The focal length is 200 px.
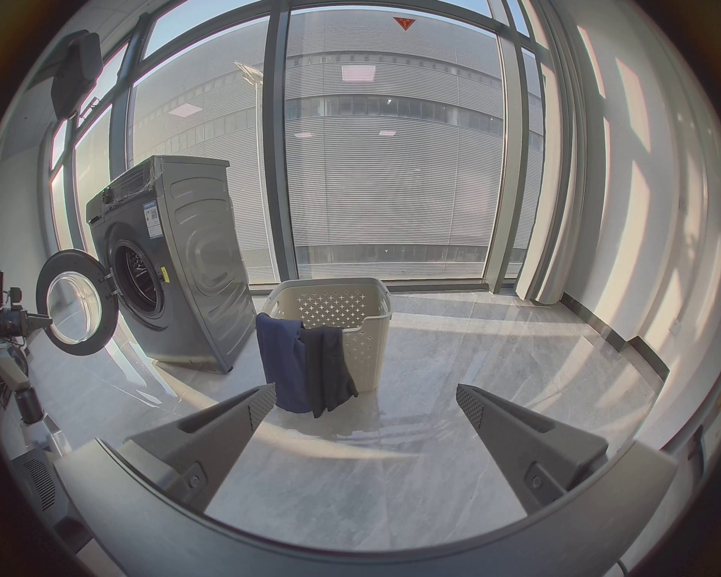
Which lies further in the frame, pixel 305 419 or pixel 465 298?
pixel 465 298

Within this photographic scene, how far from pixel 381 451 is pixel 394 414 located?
13.5cm

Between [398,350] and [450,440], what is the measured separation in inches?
17.10

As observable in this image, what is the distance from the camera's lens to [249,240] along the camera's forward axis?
3.934 feet

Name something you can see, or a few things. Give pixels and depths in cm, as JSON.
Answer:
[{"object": "basket", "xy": [339, 301], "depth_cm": 74.1}]

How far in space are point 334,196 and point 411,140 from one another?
58.4 centimetres

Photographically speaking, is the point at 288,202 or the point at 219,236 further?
the point at 288,202

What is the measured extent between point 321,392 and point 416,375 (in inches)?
15.81

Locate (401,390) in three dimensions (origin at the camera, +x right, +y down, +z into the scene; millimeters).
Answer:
(153, 382, 669)

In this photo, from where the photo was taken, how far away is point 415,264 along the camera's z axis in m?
1.36

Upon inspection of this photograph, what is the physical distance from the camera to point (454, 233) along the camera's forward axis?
4.141 feet

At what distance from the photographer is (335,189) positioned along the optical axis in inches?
43.26

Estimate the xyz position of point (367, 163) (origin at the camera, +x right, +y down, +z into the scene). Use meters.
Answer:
(0.041, -0.740, 1.033)

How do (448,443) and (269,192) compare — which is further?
(269,192)

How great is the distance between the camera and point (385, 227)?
1228mm

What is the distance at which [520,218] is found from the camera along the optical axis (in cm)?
107.9

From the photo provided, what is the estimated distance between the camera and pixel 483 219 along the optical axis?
3.996 ft

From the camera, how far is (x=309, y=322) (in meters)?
0.77
